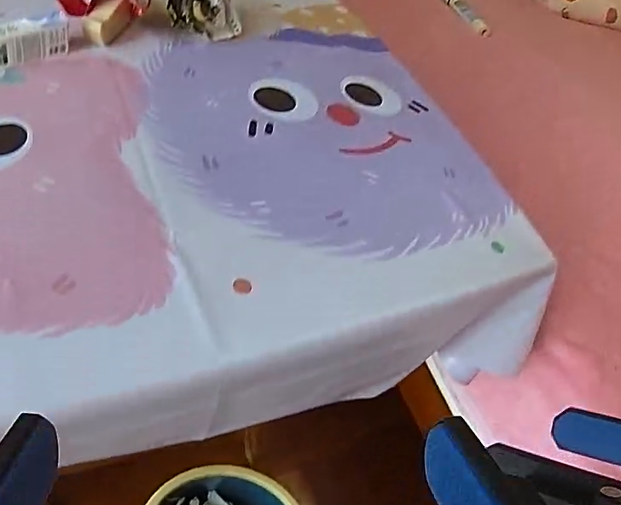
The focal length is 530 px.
What's the 3D distance the spot at 519,149 to the spot at 548,386, in cm? Round it. Format: JSON -> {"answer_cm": 40}
Could you estimate how far the spot at 153,176 is from the camera, in cm? Round it. Format: JSON -> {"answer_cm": 38}
Where in the image can you see a pink sheet? Format: JSON -> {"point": [603, 181]}
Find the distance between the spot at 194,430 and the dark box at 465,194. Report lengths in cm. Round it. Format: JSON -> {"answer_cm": null}
Compute the depth of the crumpled dark-and-white wrapper in camera coordinates. Report lengths in cm. Round it. Format: JSON -> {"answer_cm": 48}
